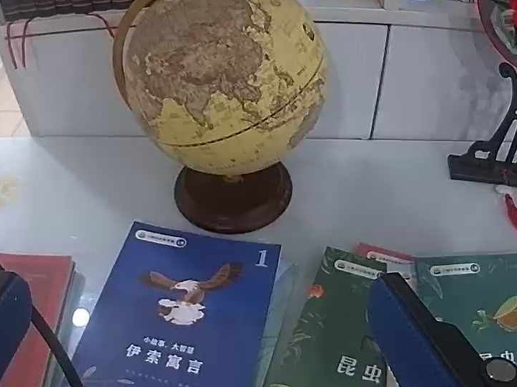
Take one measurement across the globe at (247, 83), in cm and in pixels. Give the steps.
Physical size ≈ 17.1 cm
Edge pixels: (147, 135), (323, 46)
Apparent size = √((323 − 147)² + (135 − 46)²) = 197 px
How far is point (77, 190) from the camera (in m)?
0.558
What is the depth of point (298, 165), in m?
0.551
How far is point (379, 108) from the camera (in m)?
0.545
